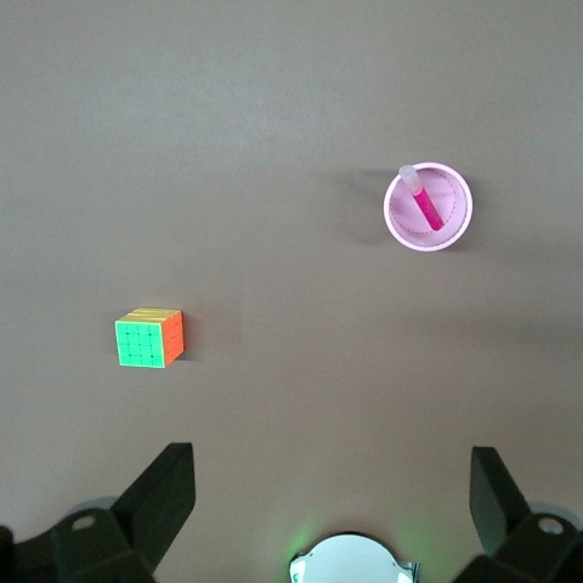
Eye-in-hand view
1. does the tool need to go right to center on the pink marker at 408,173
Yes
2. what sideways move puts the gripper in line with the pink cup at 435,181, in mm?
Relative to the jaws, the side-to-side position of the pink cup at 435,181 is 97 millimeters to the right.
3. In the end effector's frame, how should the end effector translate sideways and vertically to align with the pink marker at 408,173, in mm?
The sideways and vertical offset from the gripper's axis to the pink marker at 408,173 is 56 millimeters to the right and 157 millimeters up.
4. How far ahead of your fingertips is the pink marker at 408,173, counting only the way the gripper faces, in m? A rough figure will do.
Along where the gripper points, the separation between its tips and the pink marker at 408,173 is 0.31 meters.
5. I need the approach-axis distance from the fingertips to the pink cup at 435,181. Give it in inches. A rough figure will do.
Depth-wise, along the approach, the pink cup at 435,181 lies in front of the fingers by 16 inches.
